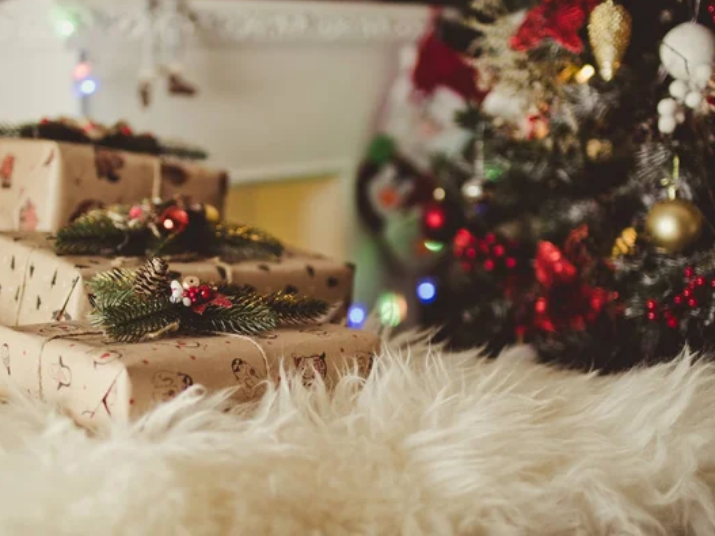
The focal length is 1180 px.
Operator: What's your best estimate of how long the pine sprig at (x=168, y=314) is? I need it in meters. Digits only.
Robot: 0.21
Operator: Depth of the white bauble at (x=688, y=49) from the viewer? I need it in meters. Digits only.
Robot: 1.23
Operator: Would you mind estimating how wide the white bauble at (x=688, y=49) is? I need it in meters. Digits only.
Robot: 0.06
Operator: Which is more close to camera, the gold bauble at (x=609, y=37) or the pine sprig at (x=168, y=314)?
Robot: pine sprig
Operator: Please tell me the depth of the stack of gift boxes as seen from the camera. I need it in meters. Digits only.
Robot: 1.16
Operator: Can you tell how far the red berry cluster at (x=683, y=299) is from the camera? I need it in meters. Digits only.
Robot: 1.26
